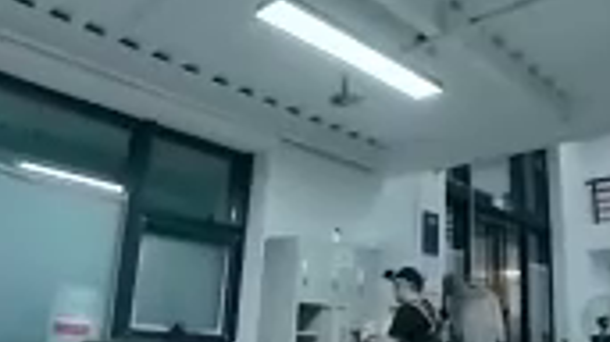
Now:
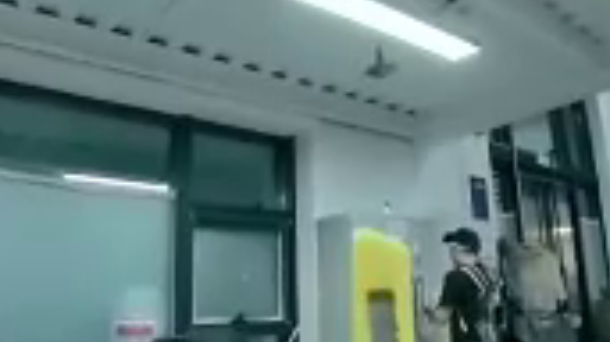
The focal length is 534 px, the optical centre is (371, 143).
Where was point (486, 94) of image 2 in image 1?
[447, 134]
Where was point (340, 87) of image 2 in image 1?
[304, 110]
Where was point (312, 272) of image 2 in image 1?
[255, 289]
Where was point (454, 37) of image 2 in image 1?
[419, 76]
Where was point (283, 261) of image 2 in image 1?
[228, 276]
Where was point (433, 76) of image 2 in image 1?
[396, 111]
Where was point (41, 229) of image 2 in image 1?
out of view
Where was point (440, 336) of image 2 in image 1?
out of view
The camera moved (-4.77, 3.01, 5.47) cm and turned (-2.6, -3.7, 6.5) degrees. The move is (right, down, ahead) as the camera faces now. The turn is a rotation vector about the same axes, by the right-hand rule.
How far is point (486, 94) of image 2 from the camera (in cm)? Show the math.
Match in image 1: (447, 134)
Lens distortion: small
Corrected for the turn = (447, 134) rotated by (2.6, 3.7, -6.5) degrees = (480, 99)
Shift in x = 480 - 486 = -6 px, too small to triangulate
Estimated depth ~ 423.7 cm
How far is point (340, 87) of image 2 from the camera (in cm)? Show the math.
Match in image 1: (304, 110)
Lens distortion: small
Corrected for the turn = (304, 110) rotated by (2.6, 3.7, -6.5) degrees = (334, 92)
Shift in x = 334 - 340 = -6 px, too small to triangulate
Estimated depth ~ 412.8 cm
